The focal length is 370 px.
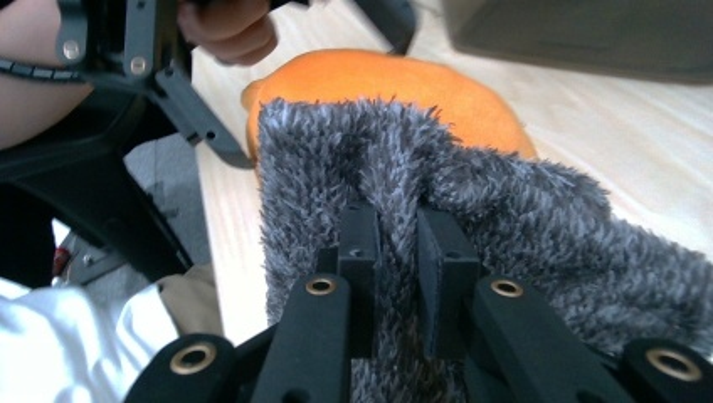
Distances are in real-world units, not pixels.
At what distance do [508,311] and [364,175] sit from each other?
43 mm

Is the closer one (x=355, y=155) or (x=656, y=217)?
(x=355, y=155)

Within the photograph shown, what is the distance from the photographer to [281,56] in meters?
0.391

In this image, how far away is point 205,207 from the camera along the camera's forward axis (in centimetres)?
27.4

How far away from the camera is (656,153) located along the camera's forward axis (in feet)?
0.657

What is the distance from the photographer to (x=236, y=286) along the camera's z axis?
222 mm

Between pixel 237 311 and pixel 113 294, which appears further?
pixel 113 294

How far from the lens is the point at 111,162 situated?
364mm

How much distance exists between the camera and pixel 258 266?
0.746 ft

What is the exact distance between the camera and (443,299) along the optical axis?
0.067 metres

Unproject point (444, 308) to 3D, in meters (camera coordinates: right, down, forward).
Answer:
(0.016, 0.020, 0.068)

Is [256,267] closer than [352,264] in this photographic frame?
No

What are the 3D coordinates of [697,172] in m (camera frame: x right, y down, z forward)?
(0.176, -0.015, 0.188)

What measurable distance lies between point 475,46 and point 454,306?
0.916ft

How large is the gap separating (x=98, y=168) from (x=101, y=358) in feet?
0.621

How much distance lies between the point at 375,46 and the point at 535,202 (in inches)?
12.18

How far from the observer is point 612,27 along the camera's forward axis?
223 mm
